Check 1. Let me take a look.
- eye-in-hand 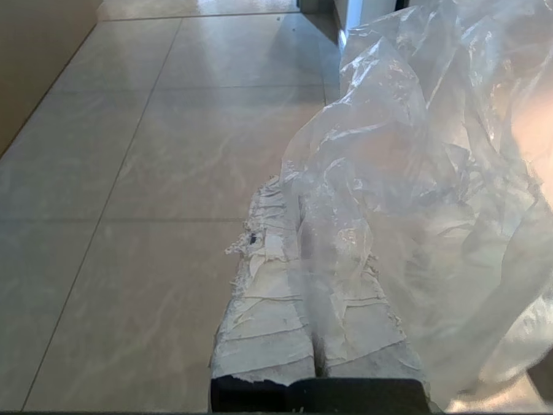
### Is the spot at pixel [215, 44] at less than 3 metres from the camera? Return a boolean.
True

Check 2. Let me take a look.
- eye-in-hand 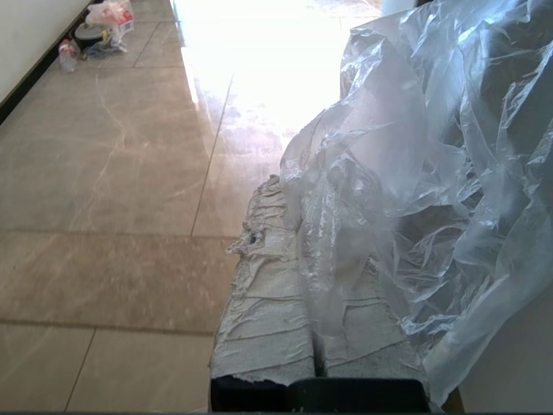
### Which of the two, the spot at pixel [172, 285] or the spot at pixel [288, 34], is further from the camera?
The spot at pixel [288, 34]

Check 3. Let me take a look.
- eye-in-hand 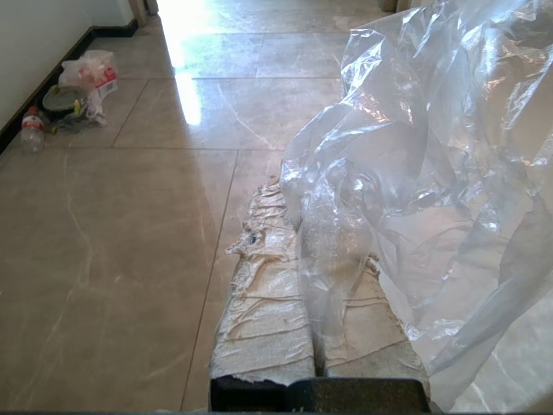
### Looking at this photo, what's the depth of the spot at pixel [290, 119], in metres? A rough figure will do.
1.3 metres

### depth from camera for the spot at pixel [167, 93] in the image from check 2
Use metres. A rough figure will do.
1.4 metres

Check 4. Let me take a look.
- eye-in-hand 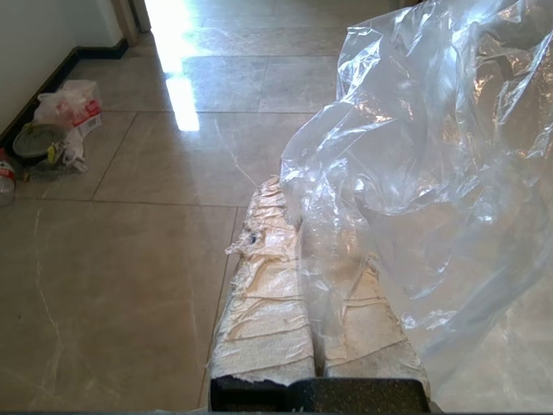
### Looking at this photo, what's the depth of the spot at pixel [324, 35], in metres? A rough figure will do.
1.6 metres

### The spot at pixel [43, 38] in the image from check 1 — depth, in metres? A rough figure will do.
1.4 metres

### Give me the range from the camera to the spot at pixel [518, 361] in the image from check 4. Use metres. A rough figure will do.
0.7 metres

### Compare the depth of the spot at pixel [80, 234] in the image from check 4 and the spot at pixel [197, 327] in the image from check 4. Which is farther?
The spot at pixel [80, 234] in the image from check 4

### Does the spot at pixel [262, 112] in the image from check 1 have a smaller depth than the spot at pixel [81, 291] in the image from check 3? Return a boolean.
False

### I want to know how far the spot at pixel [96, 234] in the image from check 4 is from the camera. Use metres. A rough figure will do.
1.0 metres

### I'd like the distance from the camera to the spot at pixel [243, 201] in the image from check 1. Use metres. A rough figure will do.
1.0 metres

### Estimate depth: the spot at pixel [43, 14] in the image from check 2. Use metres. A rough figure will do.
1.5 metres

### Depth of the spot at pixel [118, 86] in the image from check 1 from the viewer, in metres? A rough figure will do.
1.4 metres

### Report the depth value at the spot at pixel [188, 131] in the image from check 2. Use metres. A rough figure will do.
1.2 metres

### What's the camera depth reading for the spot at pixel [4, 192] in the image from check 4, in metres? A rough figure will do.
1.0 metres

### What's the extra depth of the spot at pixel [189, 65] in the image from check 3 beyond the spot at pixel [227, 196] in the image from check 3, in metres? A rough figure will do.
0.5 metres

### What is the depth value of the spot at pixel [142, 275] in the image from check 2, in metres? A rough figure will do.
0.9 metres

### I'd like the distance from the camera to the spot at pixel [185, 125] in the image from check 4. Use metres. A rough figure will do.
1.3 metres

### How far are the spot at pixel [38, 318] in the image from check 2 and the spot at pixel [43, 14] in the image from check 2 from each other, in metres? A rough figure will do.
1.3 metres

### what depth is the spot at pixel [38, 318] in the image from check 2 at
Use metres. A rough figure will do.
0.8 metres

